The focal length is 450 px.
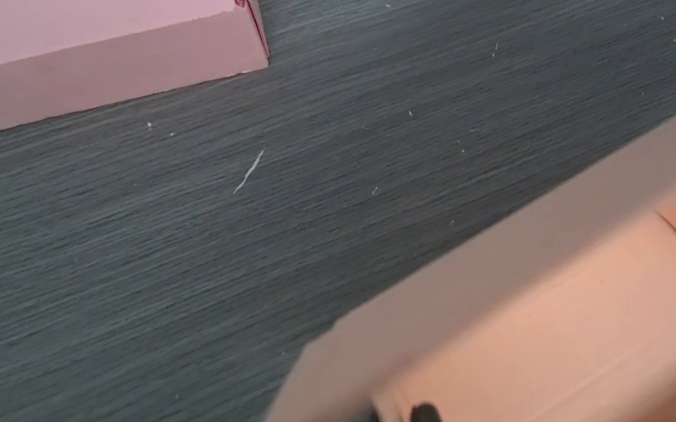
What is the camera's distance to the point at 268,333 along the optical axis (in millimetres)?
204

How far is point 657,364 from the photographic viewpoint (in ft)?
0.579

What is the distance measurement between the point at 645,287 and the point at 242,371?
179 millimetres

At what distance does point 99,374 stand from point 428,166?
166 millimetres

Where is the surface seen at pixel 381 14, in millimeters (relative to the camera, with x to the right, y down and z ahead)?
(25, -102, 239)

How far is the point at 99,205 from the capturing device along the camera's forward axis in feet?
0.750

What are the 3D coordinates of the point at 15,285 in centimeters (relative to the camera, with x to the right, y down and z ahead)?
(-14.0, 3.0, 22.3)

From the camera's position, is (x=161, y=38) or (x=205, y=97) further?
(x=205, y=97)

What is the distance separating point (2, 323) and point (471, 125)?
0.745 feet

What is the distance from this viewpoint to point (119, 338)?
21.1cm

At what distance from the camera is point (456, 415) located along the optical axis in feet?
0.599

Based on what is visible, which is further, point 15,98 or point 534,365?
point 15,98

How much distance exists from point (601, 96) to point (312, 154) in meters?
0.152

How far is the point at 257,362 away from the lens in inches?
7.94

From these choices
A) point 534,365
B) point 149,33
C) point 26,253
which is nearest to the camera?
point 534,365

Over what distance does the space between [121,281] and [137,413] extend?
2.08 inches

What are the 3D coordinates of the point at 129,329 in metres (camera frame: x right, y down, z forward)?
(-0.088, 0.047, 0.212)

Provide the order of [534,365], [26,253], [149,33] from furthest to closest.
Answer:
[26,253] → [149,33] → [534,365]

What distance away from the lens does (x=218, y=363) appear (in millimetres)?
203

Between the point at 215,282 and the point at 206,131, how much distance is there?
0.232 feet

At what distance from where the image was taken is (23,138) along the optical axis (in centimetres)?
24.2

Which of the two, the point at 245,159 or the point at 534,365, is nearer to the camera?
the point at 534,365

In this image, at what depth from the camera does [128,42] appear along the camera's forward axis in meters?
0.206
